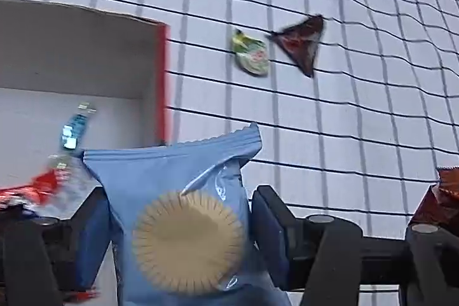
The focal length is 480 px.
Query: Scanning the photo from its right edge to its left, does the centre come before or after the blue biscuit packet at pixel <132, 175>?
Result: before
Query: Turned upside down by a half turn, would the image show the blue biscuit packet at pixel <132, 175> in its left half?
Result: no
